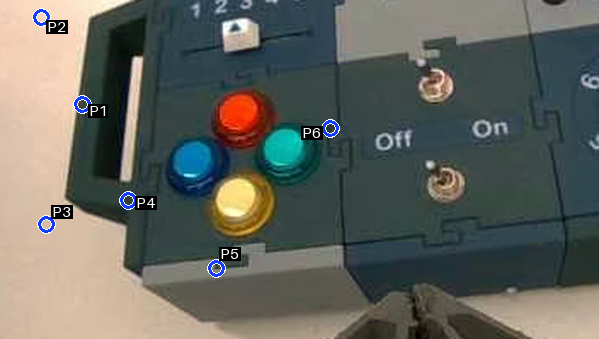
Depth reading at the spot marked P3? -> The spot marked P3 sits 49.5 centimeters from the camera.
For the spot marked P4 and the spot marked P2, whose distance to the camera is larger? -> Between the spot marked P4 and the spot marked P2, the one lying at greater depth is the spot marked P2.
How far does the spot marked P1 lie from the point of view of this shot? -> Seen from the camera, the spot marked P1 lies at a depth of 42.6 centimeters.
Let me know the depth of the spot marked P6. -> Seen from the camera, the spot marked P6 lies at a depth of 36.8 centimeters.
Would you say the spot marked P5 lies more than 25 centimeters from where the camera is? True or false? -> True.
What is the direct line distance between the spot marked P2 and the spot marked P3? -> The spot marked P2 and the spot marked P3 sit about 17.6 centimeters from each other.
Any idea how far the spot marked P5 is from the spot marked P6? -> The spot marked P6 lies at a distance from the spot marked P5 of about 8.9 centimeters.
